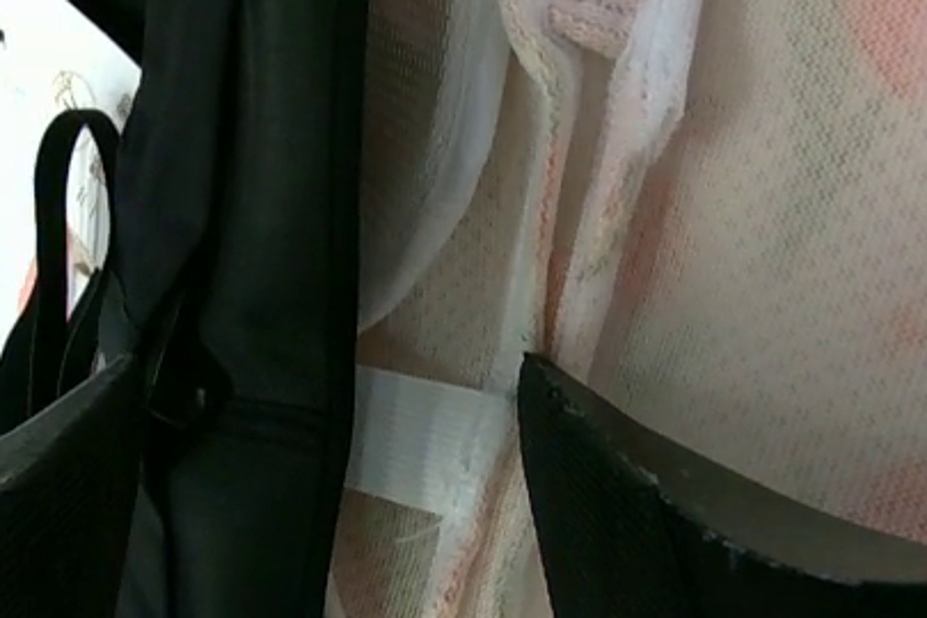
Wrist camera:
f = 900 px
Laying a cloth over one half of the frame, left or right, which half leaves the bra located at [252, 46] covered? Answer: left
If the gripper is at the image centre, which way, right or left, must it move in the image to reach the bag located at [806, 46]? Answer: right
